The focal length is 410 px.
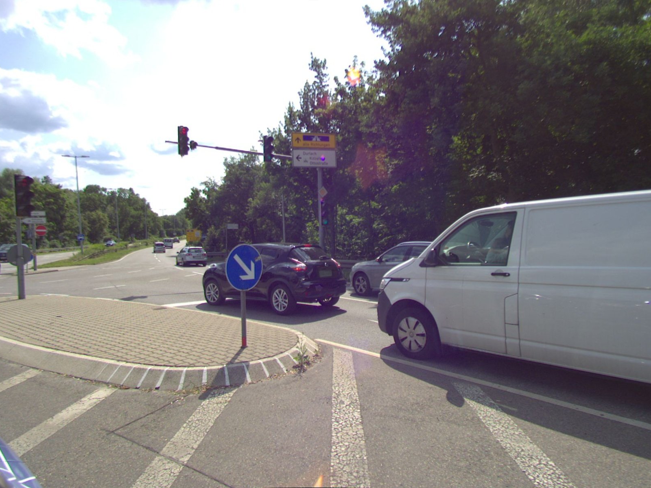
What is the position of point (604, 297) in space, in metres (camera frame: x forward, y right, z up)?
(3.68, 2.48, -0.46)

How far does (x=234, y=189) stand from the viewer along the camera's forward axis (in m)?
40.1

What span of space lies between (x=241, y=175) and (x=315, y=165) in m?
22.2

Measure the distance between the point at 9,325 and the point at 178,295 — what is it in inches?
231

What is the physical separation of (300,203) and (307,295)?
15963 millimetres

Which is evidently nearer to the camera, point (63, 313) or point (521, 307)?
point (521, 307)

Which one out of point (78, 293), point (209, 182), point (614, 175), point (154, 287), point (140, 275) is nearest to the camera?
point (614, 175)

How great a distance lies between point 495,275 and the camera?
14.4 ft

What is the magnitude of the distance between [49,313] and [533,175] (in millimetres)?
16848

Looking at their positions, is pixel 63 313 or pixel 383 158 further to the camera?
pixel 383 158

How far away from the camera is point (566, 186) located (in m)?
14.7

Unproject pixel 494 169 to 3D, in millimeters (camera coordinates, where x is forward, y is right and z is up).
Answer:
(16449, 6786, 2908)

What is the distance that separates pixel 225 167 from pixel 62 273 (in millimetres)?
19364

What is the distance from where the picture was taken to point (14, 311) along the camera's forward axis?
916 centimetres

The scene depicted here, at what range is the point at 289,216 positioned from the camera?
31.5 m

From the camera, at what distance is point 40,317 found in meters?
8.24

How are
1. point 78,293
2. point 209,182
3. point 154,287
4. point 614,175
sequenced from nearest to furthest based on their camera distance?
point 614,175, point 78,293, point 154,287, point 209,182

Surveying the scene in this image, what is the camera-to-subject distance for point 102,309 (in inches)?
370

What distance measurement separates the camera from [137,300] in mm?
11832

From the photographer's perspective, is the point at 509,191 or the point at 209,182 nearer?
the point at 509,191

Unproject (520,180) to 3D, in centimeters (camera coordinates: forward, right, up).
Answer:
(1457, 690, 219)

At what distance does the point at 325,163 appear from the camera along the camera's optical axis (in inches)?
769

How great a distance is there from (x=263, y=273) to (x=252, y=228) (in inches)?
1441
